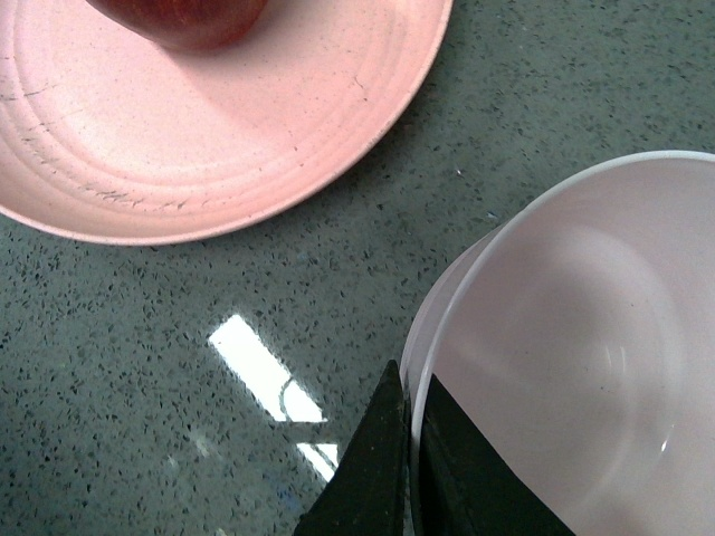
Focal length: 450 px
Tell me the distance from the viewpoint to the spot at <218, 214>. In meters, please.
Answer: Approximately 0.168 m.
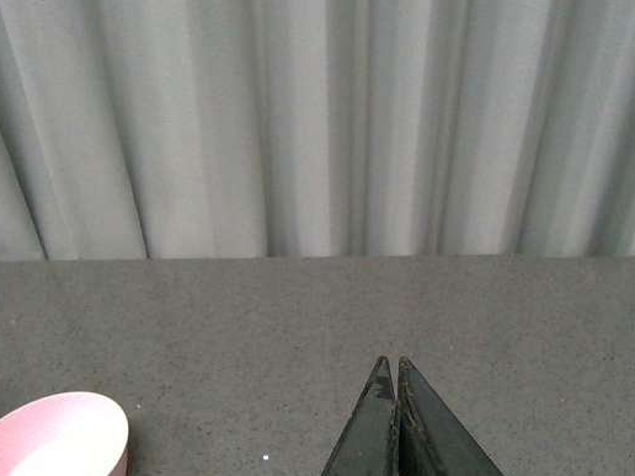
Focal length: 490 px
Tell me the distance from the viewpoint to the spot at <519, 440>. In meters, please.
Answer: Approximately 0.424 m.
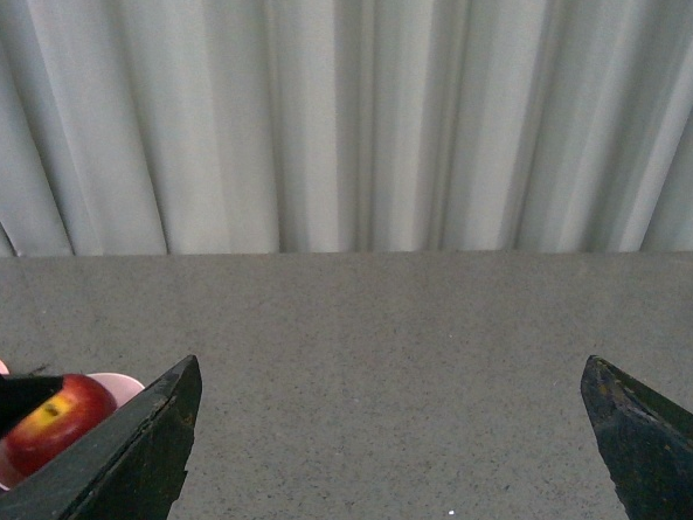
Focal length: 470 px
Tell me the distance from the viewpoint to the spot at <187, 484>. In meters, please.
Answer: Approximately 0.385 m.
